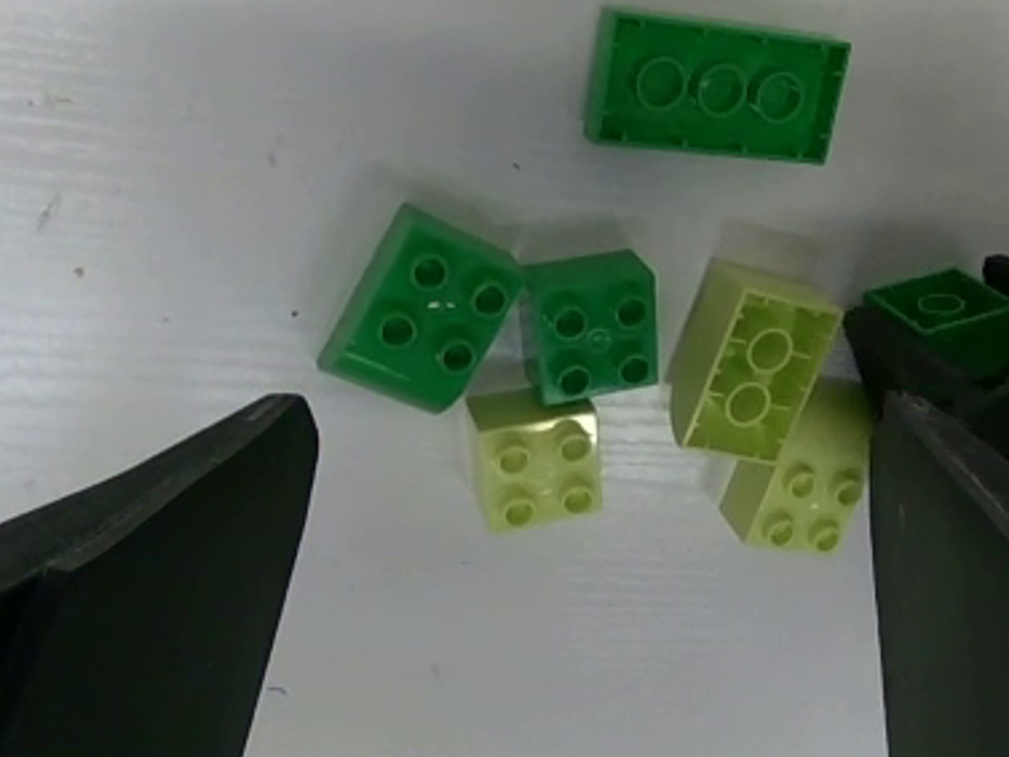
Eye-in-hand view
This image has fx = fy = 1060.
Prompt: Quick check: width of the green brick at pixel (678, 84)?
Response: Just about 1.3 inches.

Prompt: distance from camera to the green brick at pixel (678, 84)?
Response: Somewhere near 10.0 inches.

